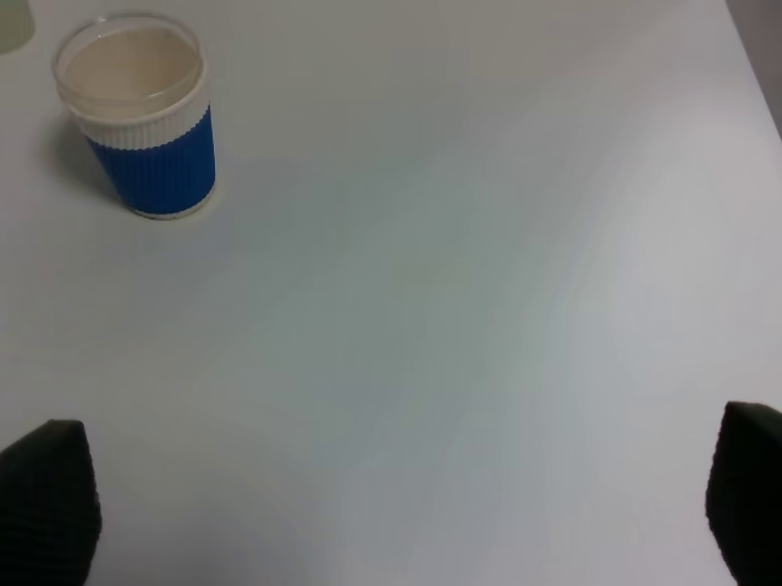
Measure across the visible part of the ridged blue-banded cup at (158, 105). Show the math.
Physical size ≈ 7.0 cm
Endpoints: (91, 146), (205, 77)
Size in the image = √((205 − 91)² + (146 − 77)²) = 133 px
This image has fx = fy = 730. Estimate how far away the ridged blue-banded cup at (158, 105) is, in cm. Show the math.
Distance from the camera = focal length × physical size ÷ size in the image = 730 × 7.0 ÷ 133 = 38.4 cm
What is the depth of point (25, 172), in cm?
45.7
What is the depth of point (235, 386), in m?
0.375
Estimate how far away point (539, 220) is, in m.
0.450
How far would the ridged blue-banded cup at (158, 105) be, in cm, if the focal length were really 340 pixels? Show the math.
Distance from the camera = focal length × physical size ÷ size in the image = 340 × 7.0 ÷ 133 = 17.9 cm
